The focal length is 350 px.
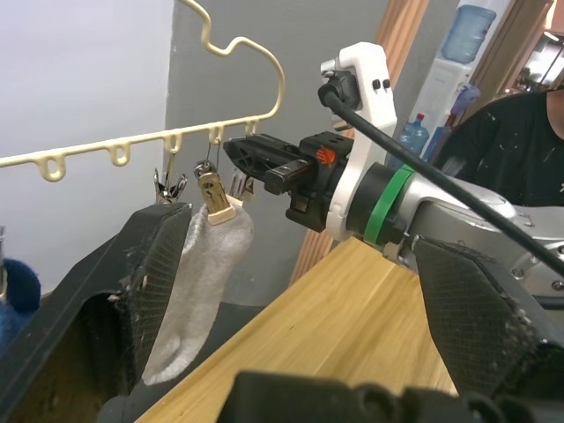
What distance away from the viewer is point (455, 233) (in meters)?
0.184

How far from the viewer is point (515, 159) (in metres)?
0.888

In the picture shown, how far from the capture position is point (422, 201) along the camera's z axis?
0.194 m

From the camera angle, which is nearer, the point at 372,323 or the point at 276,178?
the point at 276,178

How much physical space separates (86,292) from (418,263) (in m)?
0.088

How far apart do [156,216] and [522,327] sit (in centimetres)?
7.9

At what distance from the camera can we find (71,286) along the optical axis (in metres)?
0.061

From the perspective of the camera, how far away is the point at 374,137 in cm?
15.1

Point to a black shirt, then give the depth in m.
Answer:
(507, 132), 0.894 m

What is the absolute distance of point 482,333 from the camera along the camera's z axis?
0.238 ft

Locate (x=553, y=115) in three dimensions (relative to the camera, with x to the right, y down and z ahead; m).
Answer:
(0.669, -0.237, 0.838)

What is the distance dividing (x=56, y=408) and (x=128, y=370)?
14 millimetres

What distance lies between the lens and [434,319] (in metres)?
0.092

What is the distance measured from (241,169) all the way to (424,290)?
16.6 cm

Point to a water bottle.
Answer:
[467, 31]

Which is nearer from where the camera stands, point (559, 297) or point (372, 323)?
point (559, 297)

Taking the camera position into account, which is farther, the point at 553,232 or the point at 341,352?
the point at 341,352

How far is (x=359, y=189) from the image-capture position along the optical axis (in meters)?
0.206

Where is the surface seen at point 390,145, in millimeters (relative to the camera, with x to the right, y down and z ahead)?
(46, -28, 147)
